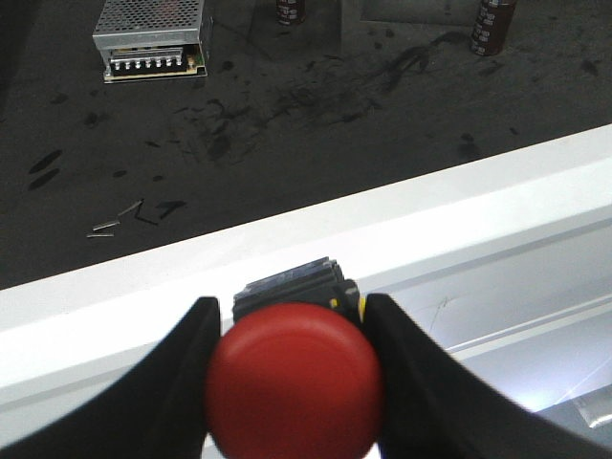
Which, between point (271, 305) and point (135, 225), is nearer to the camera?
point (271, 305)

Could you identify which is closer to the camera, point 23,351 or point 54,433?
point 54,433

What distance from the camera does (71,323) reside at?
26.5 centimetres

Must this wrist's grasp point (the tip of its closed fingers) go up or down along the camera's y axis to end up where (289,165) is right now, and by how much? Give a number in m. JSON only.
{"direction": "up", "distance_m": 0.063}

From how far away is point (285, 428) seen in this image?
0.087 m

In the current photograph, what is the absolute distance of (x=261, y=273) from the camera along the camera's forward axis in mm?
281

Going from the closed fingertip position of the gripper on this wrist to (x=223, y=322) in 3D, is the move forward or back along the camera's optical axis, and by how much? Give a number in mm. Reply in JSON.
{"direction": "forward", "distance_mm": 133}

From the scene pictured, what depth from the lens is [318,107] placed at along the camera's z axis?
16.08 inches

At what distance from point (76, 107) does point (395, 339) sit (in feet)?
1.363

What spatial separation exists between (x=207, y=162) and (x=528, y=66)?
0.296 metres

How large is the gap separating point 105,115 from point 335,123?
20.2 cm

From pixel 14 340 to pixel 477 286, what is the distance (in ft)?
0.991

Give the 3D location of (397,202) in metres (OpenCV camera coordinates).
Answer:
(0.066, -0.004, 0.306)

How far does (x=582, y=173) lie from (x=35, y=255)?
1.227 ft

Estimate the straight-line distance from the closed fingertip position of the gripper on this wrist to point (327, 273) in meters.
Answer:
0.016

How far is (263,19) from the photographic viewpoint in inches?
19.91

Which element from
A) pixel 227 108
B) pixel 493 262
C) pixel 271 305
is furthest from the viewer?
pixel 227 108

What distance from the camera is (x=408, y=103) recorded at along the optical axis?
404 millimetres

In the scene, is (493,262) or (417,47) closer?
(493,262)

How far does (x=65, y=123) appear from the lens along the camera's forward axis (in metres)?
0.415

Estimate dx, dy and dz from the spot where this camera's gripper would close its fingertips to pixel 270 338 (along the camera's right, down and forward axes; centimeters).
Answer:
(-0.5, -0.5, -2.9)

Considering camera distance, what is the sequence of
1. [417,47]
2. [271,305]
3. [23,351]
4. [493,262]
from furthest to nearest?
[417,47], [493,262], [23,351], [271,305]

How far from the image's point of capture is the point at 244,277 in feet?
0.916

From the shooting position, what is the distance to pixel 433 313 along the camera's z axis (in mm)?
366

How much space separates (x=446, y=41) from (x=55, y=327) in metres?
0.407

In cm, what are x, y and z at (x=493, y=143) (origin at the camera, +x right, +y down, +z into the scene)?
(15.3, -5.0, 36.8)

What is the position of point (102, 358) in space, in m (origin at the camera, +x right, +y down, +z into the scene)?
(-0.106, 0.083, 0.264)
